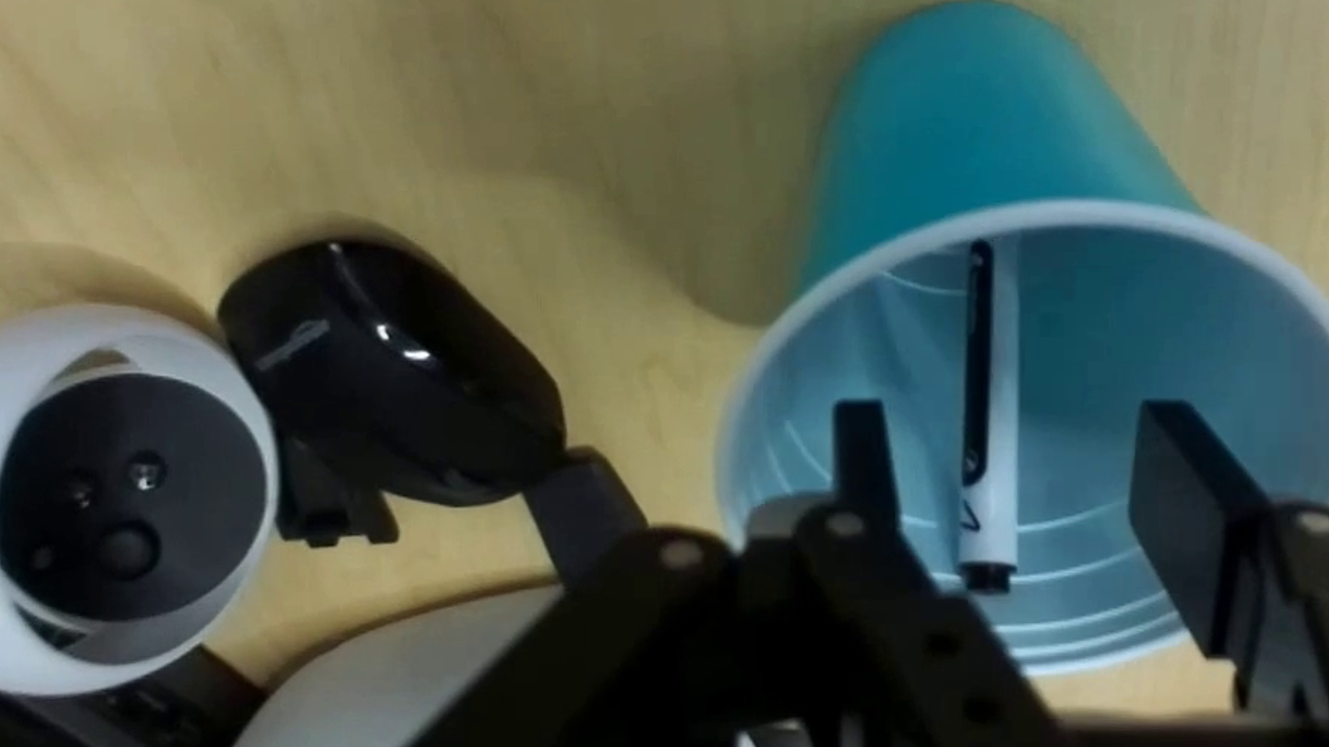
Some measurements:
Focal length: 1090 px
Hey, how wide's the black mouse (centimeters)?
Answer: 5.6
How big is the black mouse along its longest side (centimeters)?
Answer: 8.5
Depth-wise, the black mouse or the marker: which comes first?
Answer: marker
